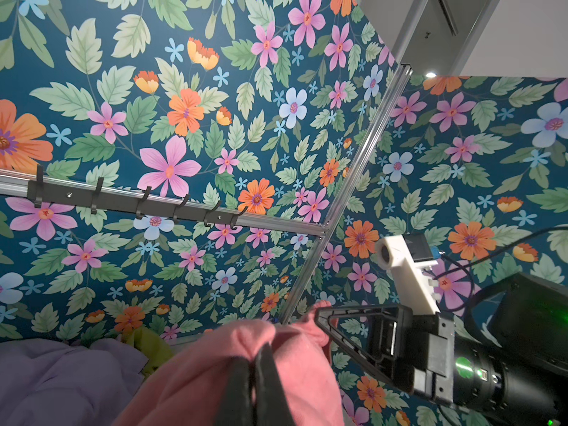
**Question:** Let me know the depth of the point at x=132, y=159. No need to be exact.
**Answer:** About 43 centimetres.

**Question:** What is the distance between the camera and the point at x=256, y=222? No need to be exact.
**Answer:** About 66 centimetres.

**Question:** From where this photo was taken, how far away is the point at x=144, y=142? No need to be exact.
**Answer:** About 43 centimetres.

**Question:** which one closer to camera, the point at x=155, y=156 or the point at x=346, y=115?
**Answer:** The point at x=155, y=156.

